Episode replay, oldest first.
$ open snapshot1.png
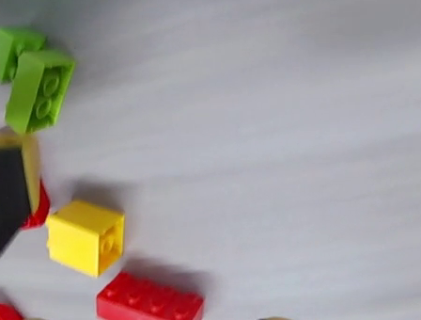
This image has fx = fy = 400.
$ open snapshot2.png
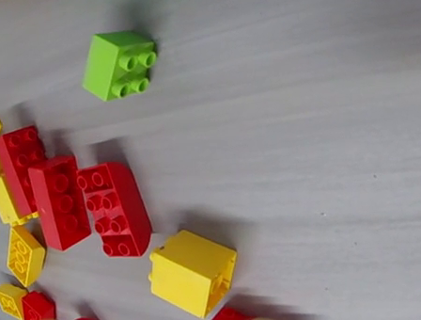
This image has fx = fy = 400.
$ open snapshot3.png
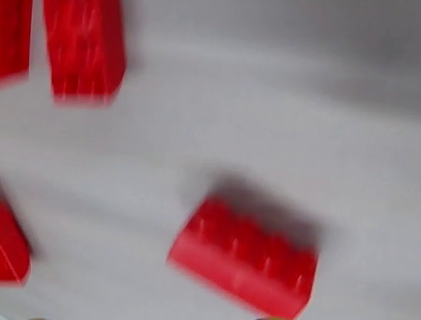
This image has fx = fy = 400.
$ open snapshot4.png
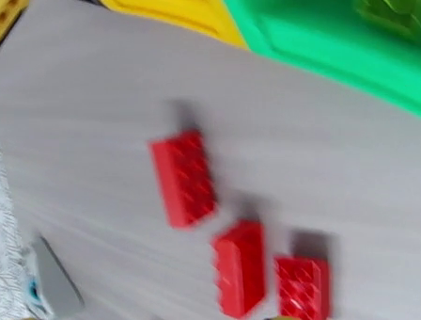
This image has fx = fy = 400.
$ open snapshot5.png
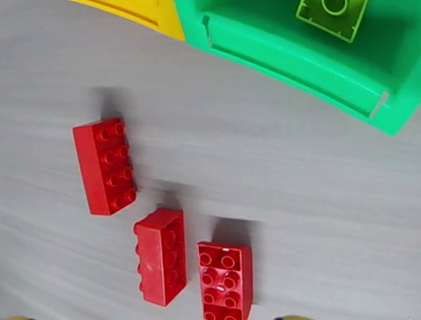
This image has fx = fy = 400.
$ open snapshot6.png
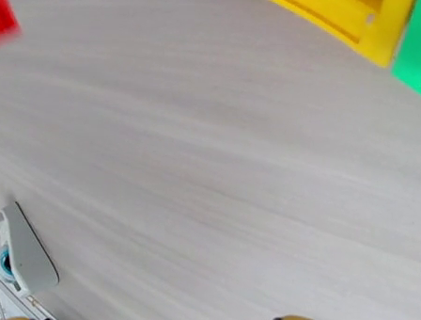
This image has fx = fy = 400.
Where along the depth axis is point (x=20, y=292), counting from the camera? About 43.9 cm from the camera.
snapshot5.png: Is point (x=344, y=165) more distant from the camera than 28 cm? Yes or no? No
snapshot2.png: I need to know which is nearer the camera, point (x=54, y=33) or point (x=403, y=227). Point (x=403, y=227) is nearer the lens.
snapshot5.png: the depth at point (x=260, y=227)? Estimated at 25.5 cm.
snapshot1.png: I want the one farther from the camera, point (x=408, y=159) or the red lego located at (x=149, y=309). The red lego located at (x=149, y=309) is farther.
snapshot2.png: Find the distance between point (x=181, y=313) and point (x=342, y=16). I get 21.9 cm.
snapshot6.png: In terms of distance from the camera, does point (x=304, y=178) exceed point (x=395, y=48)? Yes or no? Yes
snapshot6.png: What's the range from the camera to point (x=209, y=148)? Maybe 26.1 cm.
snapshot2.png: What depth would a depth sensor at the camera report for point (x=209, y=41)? Around 19.7 cm.
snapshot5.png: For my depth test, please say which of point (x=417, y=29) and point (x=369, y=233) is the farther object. Point (x=369, y=233) is farther.
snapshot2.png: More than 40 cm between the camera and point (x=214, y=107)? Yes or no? No
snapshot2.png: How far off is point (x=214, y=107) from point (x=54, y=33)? Around 13.1 cm, point to point.
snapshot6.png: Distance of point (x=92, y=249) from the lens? I'd estimate 38.7 cm.
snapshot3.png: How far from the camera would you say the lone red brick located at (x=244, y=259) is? The lone red brick located at (x=244, y=259) sits about 15.9 cm away.
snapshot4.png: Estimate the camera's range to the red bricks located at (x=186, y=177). That's 26.9 cm.
